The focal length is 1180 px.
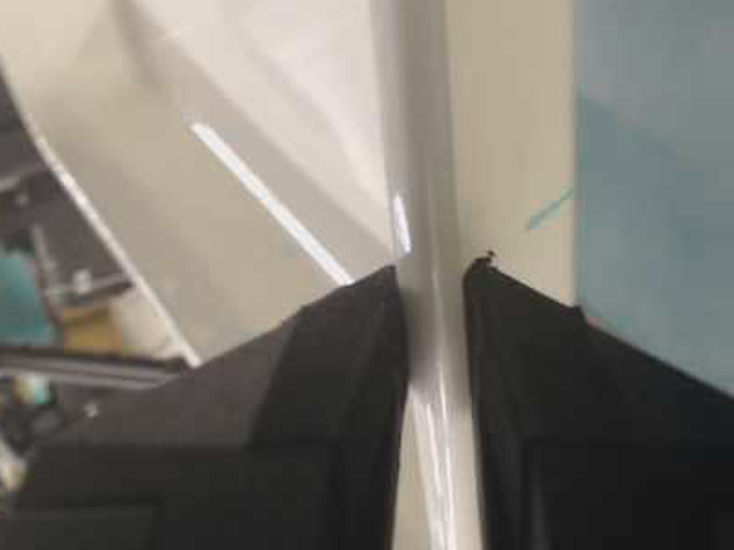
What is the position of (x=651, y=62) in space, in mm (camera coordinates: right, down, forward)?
(138, -103, 570)

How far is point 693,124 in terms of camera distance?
555 mm

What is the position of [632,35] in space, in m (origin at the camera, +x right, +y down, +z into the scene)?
(0.130, -0.117, 0.576)

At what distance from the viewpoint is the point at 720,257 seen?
1.866ft

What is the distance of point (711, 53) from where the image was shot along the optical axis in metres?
0.528

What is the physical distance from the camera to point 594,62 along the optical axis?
24.12 inches

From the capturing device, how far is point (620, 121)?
1.997ft

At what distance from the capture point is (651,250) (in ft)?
2.036

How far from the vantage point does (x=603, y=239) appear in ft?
2.167

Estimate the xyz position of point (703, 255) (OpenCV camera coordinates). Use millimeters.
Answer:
(167, -9, 580)

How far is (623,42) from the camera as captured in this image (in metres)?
0.584

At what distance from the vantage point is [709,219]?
1.864 ft
